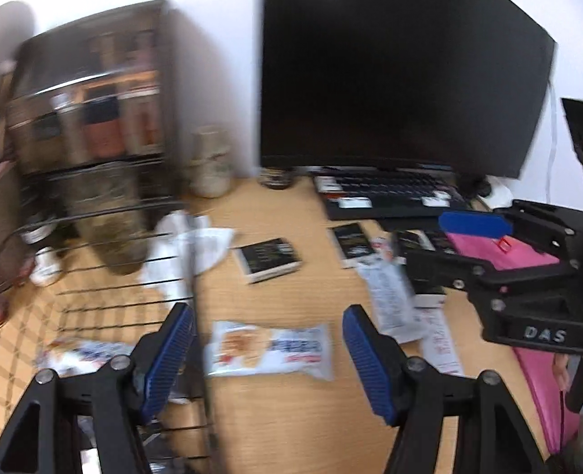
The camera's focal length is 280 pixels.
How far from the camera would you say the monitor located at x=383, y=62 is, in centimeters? 26.6
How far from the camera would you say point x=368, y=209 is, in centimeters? 42.5
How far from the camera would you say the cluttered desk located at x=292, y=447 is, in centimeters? 18.4
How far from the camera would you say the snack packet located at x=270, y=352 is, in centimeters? 23.1
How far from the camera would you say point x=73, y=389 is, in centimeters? 5.4
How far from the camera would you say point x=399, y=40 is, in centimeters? 24.8
